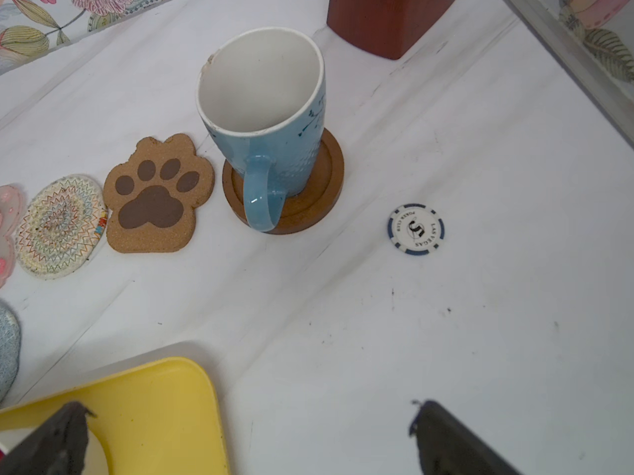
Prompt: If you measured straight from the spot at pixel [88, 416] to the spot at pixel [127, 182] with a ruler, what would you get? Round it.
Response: About 8 inches, straight-line.

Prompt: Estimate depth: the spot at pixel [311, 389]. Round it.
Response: The depth is 10 inches.

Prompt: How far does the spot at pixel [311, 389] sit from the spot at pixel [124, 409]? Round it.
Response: I'd say 6 inches.

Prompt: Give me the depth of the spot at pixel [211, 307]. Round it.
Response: The spot at pixel [211, 307] sits about 11 inches away.

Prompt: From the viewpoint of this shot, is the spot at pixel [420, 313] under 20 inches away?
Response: Yep

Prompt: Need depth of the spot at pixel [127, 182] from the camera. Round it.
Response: Its depth is about 12 inches.

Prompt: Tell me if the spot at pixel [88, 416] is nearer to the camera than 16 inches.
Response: Yep

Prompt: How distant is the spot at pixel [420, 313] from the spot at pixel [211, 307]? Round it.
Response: That's roughly 6 inches.

